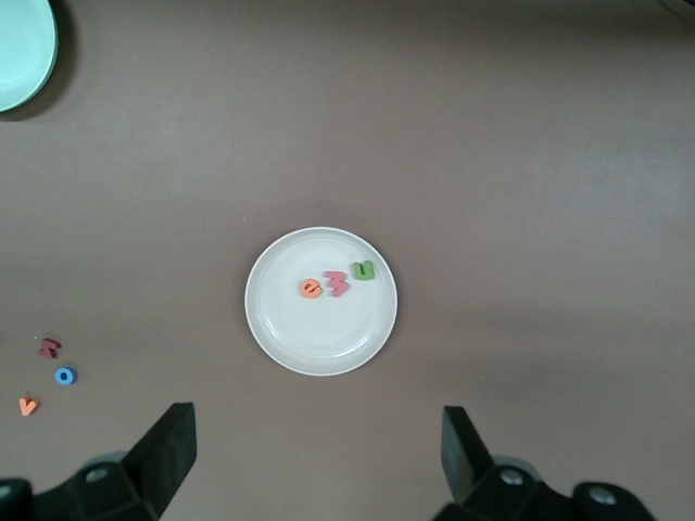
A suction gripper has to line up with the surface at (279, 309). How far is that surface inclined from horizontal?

3 deg

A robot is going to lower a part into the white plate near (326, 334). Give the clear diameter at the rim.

7.4 inches

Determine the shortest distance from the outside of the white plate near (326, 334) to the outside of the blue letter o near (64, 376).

10.3 inches

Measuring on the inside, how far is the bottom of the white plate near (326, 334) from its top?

0.6 inches

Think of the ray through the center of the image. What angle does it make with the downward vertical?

7 deg

